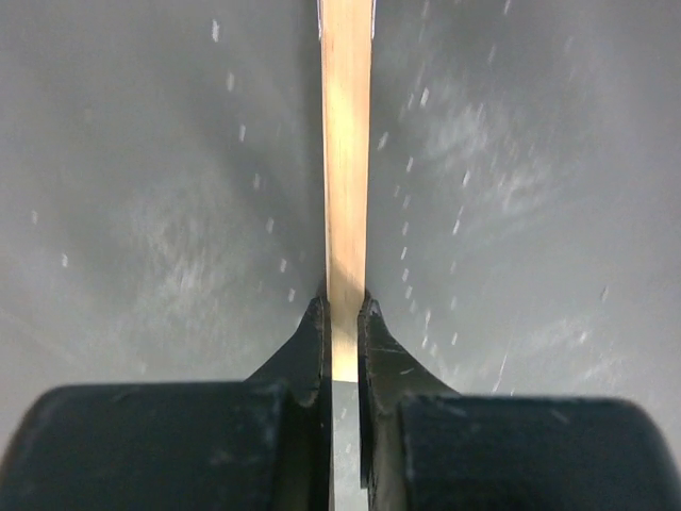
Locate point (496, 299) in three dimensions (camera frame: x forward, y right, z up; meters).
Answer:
(0.152, 0.055, -0.016)

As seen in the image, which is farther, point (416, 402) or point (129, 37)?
point (129, 37)

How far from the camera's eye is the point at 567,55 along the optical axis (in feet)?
0.39

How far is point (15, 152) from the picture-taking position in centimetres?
12.5

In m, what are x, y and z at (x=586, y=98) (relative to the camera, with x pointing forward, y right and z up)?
(0.125, 0.073, 0.048)

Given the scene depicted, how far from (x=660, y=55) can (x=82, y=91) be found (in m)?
0.17

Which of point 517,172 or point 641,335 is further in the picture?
point 641,335

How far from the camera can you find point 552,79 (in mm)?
122

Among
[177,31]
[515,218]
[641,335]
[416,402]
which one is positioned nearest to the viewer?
[416,402]

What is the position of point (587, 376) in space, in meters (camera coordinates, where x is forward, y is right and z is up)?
(0.168, 0.099, -0.049)

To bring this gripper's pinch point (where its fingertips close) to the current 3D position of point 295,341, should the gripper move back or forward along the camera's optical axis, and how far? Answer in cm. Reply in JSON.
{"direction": "back", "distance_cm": 4.6}

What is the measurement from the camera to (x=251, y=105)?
0.401 feet

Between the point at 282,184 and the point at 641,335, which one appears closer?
the point at 282,184

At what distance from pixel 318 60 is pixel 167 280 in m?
0.09

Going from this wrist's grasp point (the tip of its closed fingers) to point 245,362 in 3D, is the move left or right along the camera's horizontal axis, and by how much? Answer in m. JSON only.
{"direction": "left", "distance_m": 0.039}

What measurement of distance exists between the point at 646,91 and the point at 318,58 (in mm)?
99

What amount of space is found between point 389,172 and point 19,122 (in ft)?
0.37

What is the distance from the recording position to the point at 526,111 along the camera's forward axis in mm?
126

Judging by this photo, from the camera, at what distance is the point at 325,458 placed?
0.06m

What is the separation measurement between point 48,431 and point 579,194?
14.9 cm

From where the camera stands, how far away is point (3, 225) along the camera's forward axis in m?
0.13

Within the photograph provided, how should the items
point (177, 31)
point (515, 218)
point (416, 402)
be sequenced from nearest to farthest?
point (416, 402) → point (177, 31) → point (515, 218)

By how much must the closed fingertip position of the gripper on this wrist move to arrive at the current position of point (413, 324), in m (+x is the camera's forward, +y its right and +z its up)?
(0.006, 0.024, -0.006)

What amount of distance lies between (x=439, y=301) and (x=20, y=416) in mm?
172

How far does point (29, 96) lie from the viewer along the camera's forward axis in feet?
0.39

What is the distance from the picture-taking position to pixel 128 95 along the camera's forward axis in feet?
0.39

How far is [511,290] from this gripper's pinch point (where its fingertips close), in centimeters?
6.0
